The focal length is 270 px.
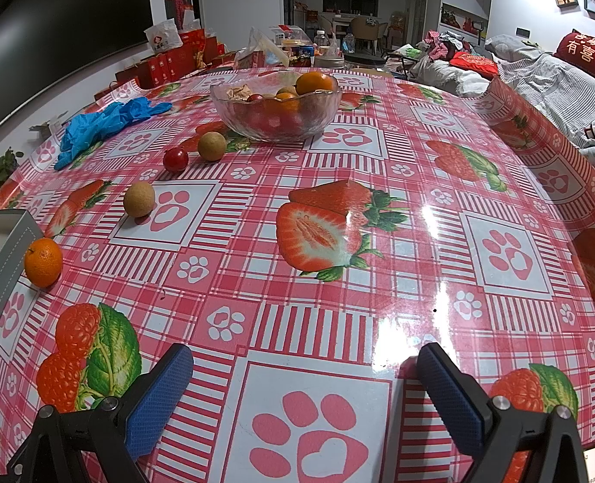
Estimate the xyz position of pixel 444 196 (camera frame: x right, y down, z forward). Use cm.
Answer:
(11.3, -3.8, 18.3)

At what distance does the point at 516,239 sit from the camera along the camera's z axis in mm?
154

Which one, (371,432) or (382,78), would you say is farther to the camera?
(382,78)

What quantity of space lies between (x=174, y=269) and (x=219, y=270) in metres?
0.028

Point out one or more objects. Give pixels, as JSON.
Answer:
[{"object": "glass bowl", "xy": [274, 106]}]

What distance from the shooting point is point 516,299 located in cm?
12.1

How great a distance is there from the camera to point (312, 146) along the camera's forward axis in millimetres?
230

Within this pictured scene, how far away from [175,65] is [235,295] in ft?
7.674

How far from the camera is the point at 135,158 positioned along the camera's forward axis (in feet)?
0.798

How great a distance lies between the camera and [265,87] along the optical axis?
266mm

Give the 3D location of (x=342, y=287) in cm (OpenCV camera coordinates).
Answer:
(2.3, 2.3, 13.1)

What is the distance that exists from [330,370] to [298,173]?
0.476 ft

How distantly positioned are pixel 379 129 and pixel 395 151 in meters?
0.050

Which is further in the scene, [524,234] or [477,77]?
[477,77]

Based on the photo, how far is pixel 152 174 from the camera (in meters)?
0.216

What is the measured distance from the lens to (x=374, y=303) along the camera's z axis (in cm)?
12.5

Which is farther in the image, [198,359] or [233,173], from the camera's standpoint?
[233,173]

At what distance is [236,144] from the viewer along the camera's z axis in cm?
23.8
